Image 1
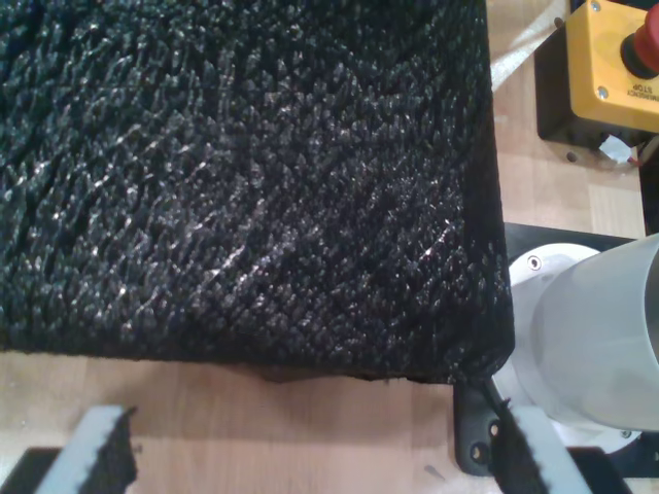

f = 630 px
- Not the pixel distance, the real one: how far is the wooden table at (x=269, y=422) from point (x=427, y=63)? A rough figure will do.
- Best guess: 191mm.
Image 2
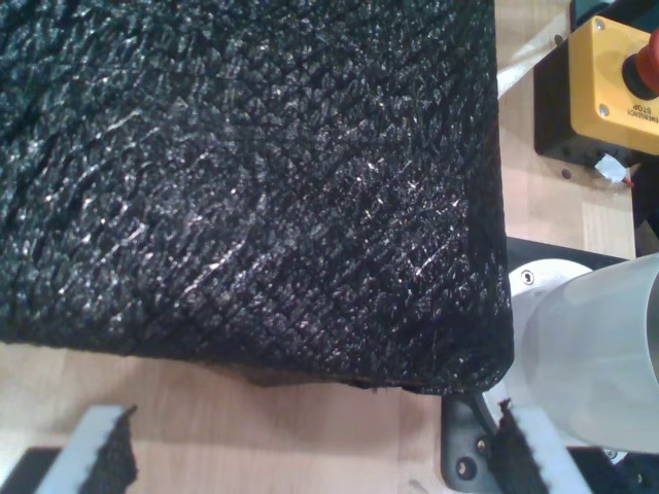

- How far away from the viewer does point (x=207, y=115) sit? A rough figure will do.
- I'd say 235mm.
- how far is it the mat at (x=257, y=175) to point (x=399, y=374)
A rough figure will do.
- I get 92mm.
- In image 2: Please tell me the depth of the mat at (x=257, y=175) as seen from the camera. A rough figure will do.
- 235mm, roughly.
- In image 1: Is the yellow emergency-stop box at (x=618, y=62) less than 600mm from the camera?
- yes
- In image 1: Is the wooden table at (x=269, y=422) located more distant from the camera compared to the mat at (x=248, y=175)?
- yes
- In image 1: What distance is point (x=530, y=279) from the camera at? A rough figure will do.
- It's about 362mm away.
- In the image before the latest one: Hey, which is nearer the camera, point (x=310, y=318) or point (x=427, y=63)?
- Point (x=310, y=318) is nearer the lens.
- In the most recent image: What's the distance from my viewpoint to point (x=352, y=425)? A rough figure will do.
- Estimated at 324mm.
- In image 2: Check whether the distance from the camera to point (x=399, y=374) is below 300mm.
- yes
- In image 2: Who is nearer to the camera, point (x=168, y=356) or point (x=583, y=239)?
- The nearer one is point (x=168, y=356).
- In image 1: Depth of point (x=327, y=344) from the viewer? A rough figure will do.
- Looks like 238mm.
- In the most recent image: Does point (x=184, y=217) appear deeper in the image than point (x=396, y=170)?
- no
